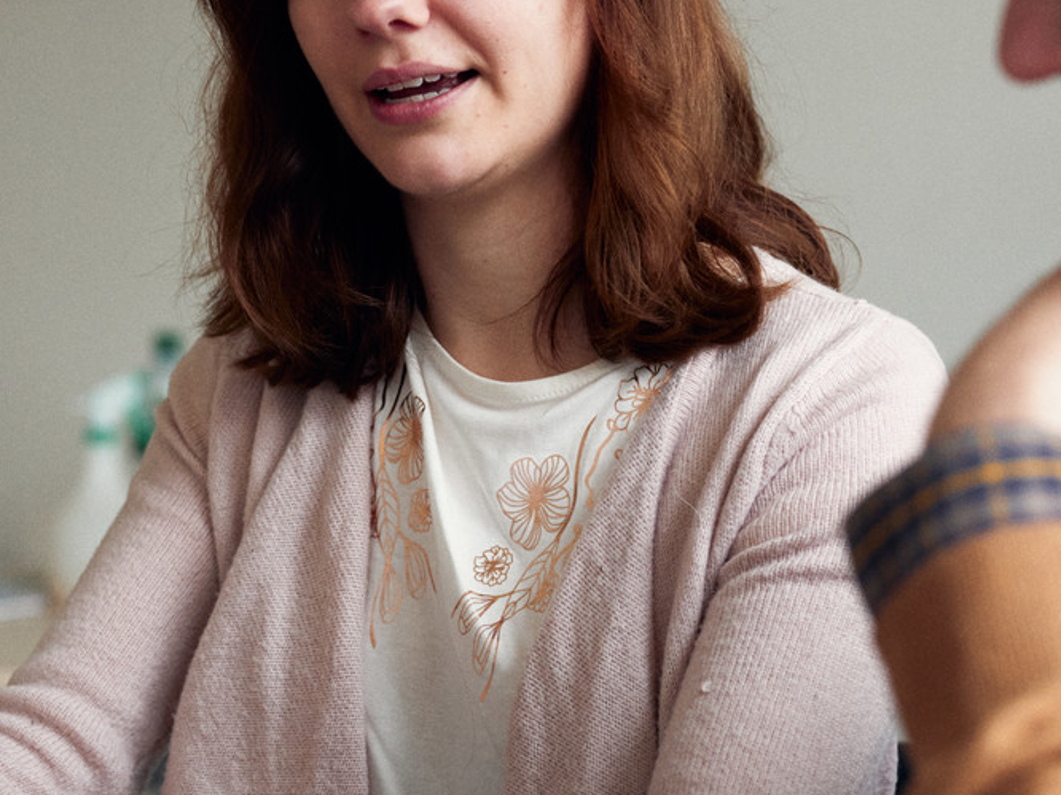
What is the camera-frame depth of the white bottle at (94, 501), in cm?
242.6
